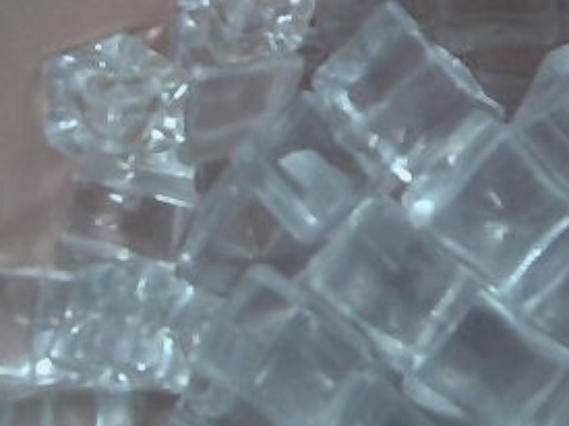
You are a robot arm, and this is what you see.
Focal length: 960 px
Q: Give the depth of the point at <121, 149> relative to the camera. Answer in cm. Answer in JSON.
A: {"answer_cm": 17.8}
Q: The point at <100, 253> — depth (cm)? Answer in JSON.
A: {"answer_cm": 18.1}
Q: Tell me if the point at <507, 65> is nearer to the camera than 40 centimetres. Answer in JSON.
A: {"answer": true}
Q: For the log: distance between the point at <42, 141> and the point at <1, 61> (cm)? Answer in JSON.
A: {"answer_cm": 2.4}
